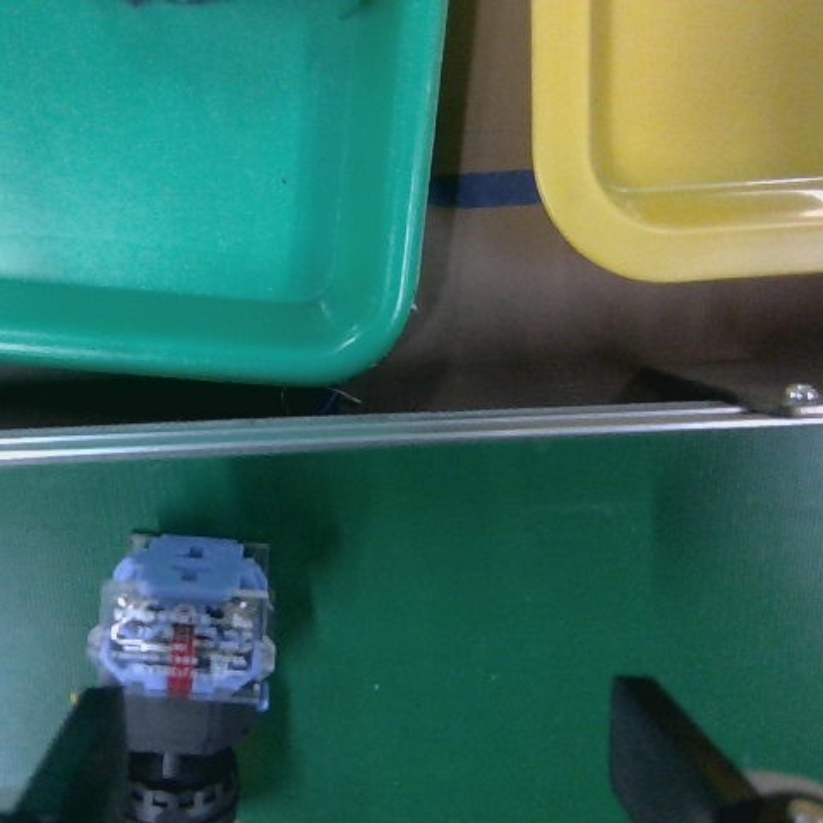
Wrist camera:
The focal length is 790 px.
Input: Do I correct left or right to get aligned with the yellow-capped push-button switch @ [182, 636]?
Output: Left.
